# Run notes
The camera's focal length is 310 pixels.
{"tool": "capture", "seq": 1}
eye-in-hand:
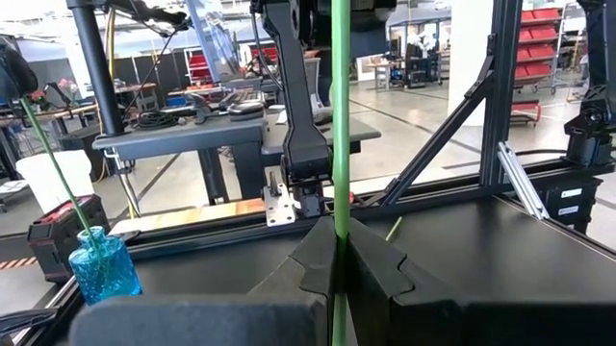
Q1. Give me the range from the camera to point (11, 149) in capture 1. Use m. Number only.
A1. 3.34

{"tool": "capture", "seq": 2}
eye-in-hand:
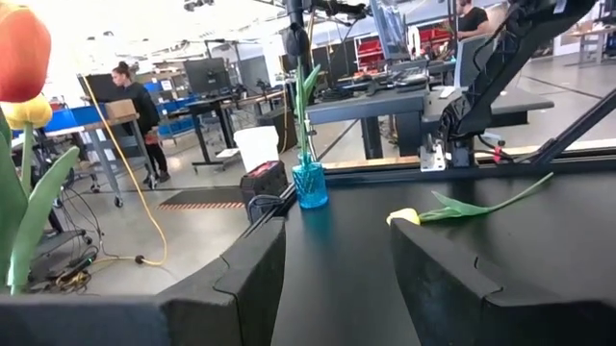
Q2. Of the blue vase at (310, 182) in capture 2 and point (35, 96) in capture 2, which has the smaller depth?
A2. point (35, 96) in capture 2

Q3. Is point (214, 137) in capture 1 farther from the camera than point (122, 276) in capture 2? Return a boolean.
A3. False

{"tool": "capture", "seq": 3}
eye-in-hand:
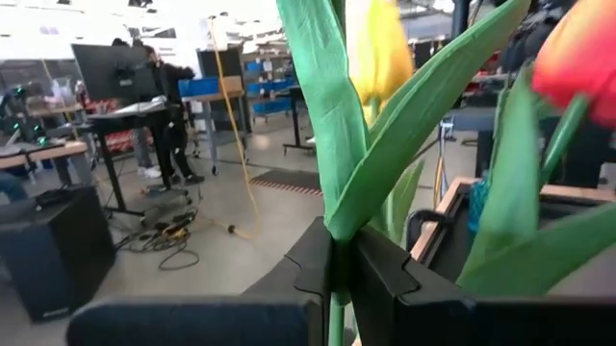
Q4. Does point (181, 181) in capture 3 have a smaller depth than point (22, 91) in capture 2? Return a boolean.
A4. False

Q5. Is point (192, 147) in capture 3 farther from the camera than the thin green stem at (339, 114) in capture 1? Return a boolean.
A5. True

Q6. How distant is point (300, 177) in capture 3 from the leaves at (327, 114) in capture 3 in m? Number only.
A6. 3.36

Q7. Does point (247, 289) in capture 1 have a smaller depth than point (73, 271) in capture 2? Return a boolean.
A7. True

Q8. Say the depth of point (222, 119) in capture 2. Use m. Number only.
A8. 4.45

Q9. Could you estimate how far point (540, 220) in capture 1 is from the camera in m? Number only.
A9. 0.50

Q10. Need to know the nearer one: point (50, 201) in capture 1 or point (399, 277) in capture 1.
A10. point (399, 277) in capture 1

